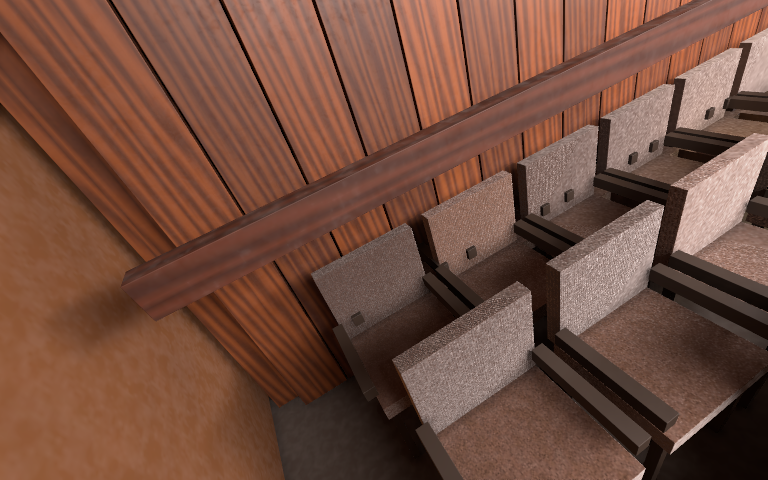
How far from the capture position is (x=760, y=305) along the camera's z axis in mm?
1171

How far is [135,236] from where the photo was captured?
4.500ft

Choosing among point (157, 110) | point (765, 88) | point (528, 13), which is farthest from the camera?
point (765, 88)

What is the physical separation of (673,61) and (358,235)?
2.227 metres

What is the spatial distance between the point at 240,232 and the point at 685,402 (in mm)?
1418

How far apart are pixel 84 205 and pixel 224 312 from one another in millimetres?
705

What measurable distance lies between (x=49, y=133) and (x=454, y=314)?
5.230 ft

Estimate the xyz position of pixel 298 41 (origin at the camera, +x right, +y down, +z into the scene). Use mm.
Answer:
(-305, -709, 1240)

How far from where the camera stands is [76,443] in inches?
30.55

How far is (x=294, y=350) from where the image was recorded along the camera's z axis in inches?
72.94

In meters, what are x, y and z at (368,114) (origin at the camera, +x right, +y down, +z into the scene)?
(-0.065, -0.529, 1.464)

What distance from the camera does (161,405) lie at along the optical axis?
1132 mm

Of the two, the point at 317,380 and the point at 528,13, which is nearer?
the point at 528,13

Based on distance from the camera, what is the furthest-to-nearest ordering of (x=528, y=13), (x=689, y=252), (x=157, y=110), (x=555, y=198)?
(x=555, y=198) → (x=528, y=13) → (x=689, y=252) → (x=157, y=110)

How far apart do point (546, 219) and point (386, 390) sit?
4.127ft

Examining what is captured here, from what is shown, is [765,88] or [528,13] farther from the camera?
[765,88]

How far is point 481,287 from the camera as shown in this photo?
170.1cm

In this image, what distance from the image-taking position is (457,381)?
3.724 feet

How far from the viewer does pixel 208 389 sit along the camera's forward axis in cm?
149.3

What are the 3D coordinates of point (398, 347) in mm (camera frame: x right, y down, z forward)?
(65, 484, 1564)

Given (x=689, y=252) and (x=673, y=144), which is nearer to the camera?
(x=689, y=252)

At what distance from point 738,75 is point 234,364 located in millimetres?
3479

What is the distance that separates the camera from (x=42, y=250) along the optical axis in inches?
38.66
